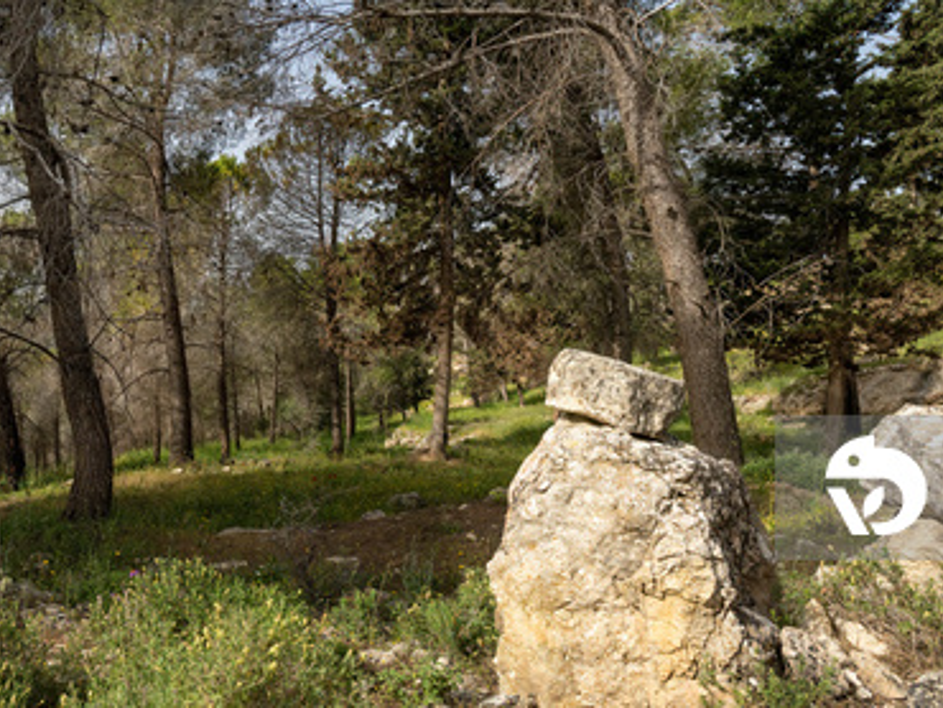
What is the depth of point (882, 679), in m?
3.938
